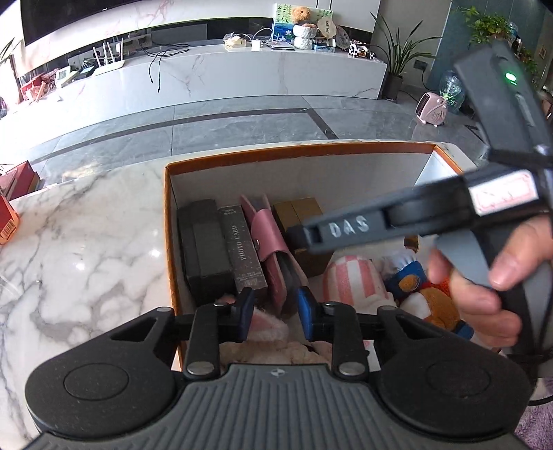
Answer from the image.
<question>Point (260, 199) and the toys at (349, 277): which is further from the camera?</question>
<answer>Point (260, 199)</answer>
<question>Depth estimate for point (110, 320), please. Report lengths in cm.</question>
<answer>21.3 cm</answer>
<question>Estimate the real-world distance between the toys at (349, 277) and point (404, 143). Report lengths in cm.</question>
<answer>15.9 cm</answer>
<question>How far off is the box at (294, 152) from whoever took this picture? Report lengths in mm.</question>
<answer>213 mm</answer>
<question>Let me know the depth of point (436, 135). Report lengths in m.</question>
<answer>1.451 m</answer>
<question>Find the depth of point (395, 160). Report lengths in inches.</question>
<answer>10.1 in</answer>
